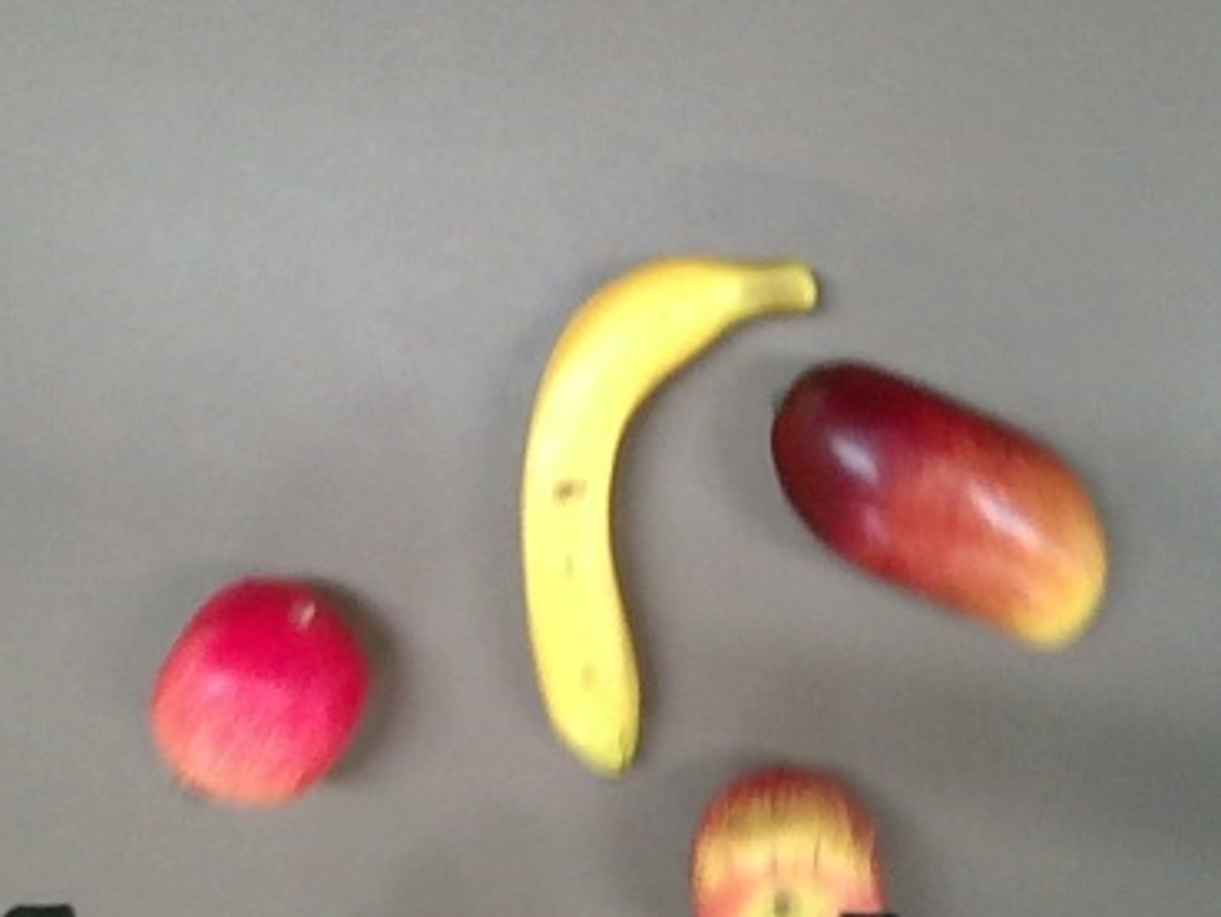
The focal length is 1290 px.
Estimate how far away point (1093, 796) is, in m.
0.459
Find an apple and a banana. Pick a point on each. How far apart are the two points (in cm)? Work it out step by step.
Apple: pixel (785, 845), depth ≈ 41.7 cm
Banana: pixel (653, 316), depth ≈ 43.6 cm
Gap across the image ≈ 18.0 cm
Depth gap = 43.6 − 41.7 = 1.9 cm
Total distance = √(gap across the image² + depth gap²) = √(18.0² + 1.9²) = 18.1 cm
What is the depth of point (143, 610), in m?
0.513
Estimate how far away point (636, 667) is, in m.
0.482
